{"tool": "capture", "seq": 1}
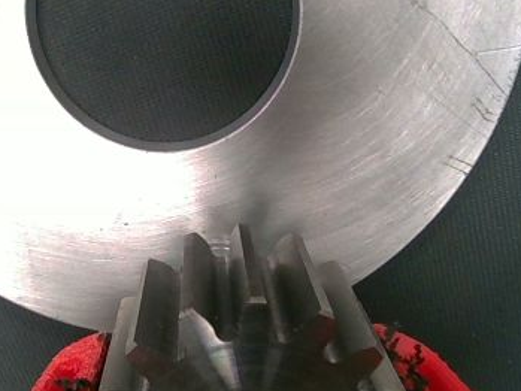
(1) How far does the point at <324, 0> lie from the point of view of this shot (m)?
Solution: 0.107
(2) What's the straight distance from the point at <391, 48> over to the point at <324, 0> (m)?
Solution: 0.016
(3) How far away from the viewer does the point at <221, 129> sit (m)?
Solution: 0.117
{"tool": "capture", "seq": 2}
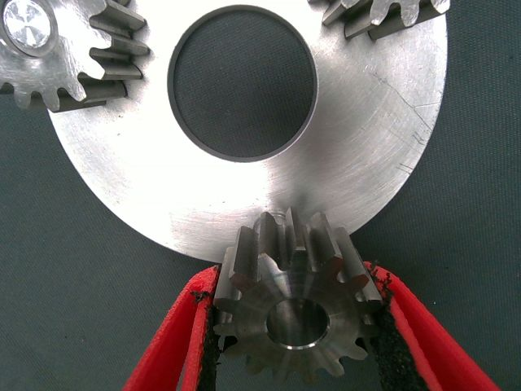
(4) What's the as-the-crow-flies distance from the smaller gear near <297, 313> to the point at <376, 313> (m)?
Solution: 0.020
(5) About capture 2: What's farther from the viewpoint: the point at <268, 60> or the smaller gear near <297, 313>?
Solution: point at <268, 60>
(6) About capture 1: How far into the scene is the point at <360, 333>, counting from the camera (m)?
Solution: 0.079
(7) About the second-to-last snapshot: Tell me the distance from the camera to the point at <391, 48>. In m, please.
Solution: 0.112
